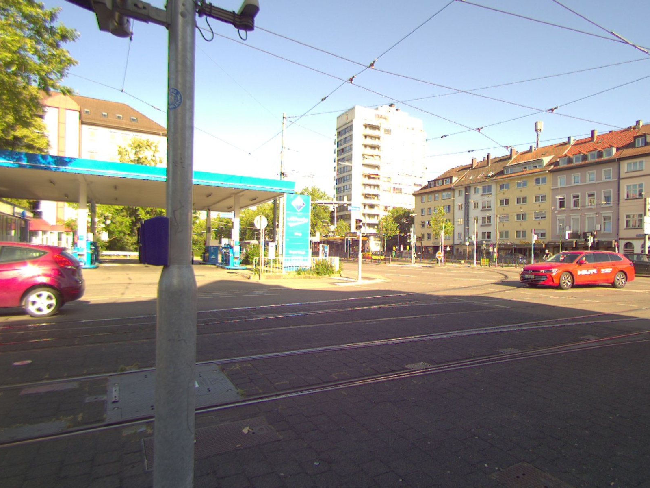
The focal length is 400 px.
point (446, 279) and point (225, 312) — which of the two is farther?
point (446, 279)

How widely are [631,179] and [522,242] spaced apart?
17322 millimetres

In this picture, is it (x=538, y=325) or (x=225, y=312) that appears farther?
(x=225, y=312)

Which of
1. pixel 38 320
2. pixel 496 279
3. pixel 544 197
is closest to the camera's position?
pixel 38 320

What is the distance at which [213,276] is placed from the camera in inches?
698

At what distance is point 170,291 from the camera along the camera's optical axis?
1328cm

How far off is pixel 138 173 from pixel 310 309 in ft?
51.2

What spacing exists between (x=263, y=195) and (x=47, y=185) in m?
13.1

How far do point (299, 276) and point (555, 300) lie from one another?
35.7 feet

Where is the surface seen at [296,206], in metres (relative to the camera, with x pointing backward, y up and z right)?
(-20.04, 1.78, -1.40)

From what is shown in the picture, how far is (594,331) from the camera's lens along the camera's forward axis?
6556 mm

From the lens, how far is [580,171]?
187ft

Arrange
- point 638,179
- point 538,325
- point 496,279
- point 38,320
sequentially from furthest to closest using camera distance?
point 638,179
point 496,279
point 38,320
point 538,325

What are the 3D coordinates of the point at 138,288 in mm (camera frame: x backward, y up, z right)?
(-13989, -1457, -6274)

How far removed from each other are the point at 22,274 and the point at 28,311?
0.97 meters

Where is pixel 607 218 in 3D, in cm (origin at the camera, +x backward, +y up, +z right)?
(-5328, 339, 3948)

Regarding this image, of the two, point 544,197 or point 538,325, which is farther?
point 544,197

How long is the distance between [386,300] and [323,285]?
18.2 ft

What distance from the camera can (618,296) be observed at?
11.5 meters

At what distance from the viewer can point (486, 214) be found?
247 feet

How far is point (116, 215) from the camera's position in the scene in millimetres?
43400

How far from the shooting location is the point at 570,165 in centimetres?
5813

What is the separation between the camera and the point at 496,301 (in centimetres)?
1006
